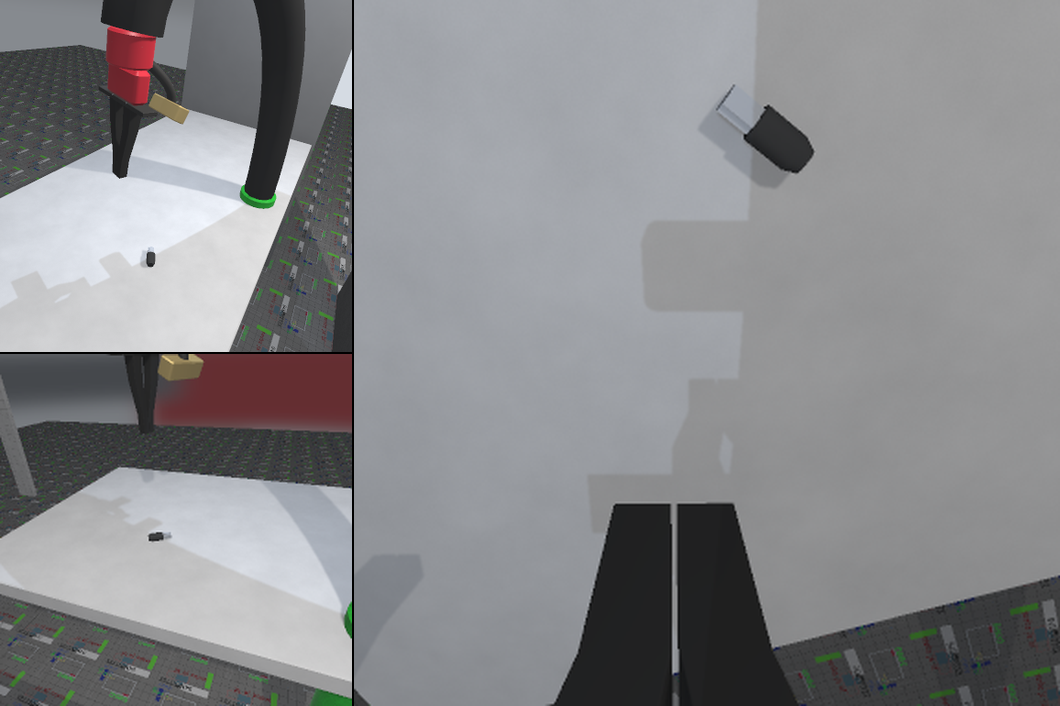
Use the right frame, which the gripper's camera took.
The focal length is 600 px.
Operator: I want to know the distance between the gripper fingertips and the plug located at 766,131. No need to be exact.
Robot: Looks like 18 centimetres.
